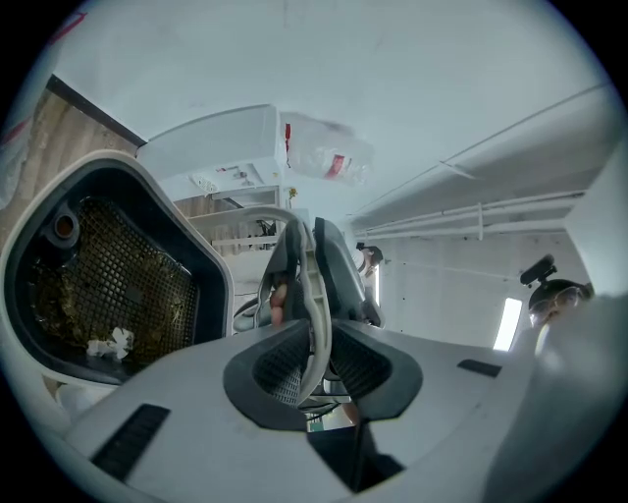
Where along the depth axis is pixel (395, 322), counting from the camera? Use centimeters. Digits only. 362.7
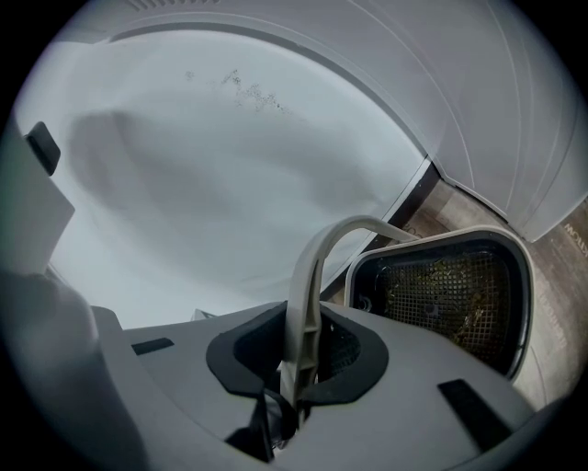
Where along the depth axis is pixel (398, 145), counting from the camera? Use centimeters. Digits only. 20.1
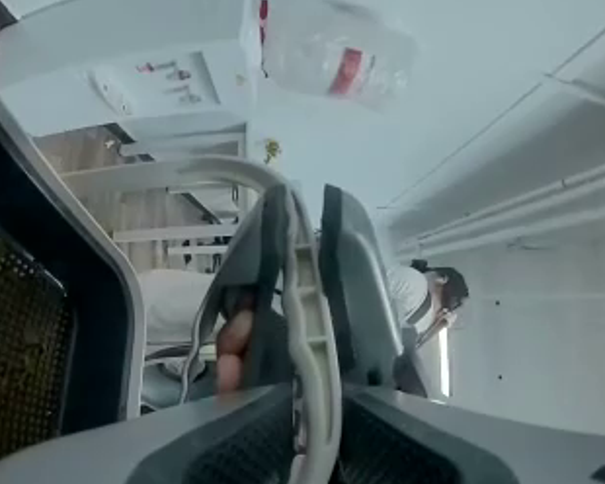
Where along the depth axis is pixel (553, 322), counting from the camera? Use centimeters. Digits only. 227.0
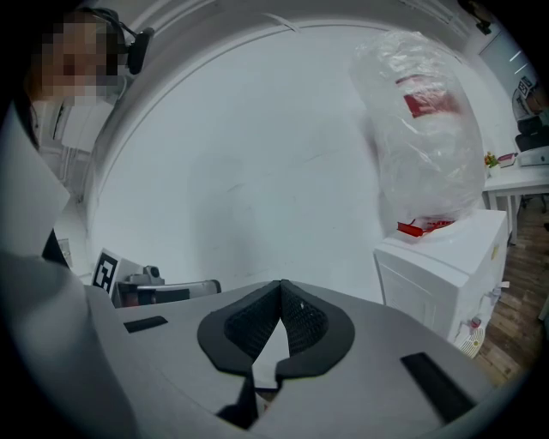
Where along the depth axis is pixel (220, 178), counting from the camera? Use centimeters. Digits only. 41.2
